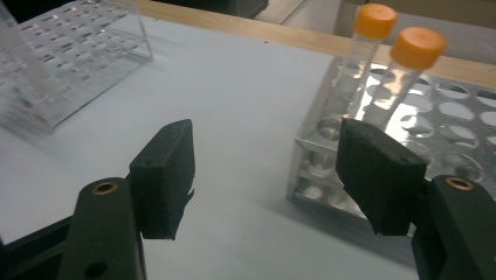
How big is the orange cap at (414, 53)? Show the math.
Real span ≈ 2.1 cm
Endpoints: (408, 67), (427, 29)
Span in pixels = √((427 − 408)² + (67 − 29)²) = 42 px
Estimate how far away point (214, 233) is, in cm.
18.7
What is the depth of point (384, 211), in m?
0.076
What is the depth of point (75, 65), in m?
0.269
